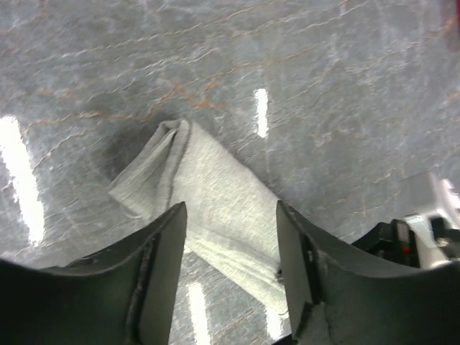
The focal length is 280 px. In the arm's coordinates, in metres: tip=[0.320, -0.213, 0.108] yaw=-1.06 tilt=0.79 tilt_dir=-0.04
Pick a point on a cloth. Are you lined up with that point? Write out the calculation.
Cloth: pixel (182, 165)
Where the gripper would land if lowered vertically: (186, 179)
Offset right in the picture ≈ -0.002 m
Offset up in the picture ≈ 0.011 m
Picture right, in the arm's axes = (cos(yaw), sin(yaw)) = (cos(-1.06), sin(-1.06)) = (0.489, -0.872)
Picture up, in the arm's axes = (-sin(yaw), cos(yaw)) = (0.872, 0.489)
Move = offset right * picture right + offset up * picture up = -0.002 * (0.489, -0.872) + 0.011 * (0.872, 0.489) = (0.009, 0.007) m
Target = tip + move = (0.320, -0.213) + (0.009, 0.007) = (0.329, -0.206) m
Distance to move = sqrt(0.009^2 + 0.007^2) = 0.011 m
Lined up (within 0.02 m)? 0.011 < 0.02, so yes
